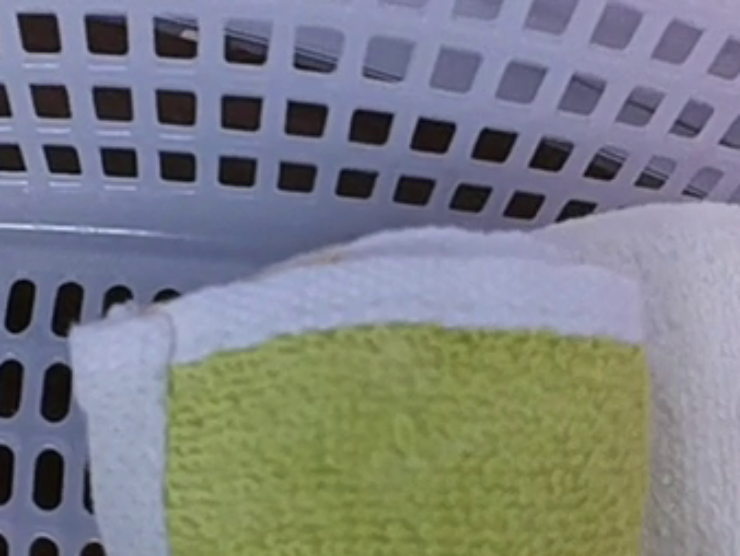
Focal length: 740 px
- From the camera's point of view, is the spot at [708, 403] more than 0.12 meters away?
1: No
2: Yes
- 1
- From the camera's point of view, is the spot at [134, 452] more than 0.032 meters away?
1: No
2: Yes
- 2
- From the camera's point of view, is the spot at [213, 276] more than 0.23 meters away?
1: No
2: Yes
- 1
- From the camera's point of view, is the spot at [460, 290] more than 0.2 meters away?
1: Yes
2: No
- 2
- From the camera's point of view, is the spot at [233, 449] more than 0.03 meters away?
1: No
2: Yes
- 2
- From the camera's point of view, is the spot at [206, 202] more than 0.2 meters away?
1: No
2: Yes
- 1
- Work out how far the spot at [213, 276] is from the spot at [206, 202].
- 0.014 meters.
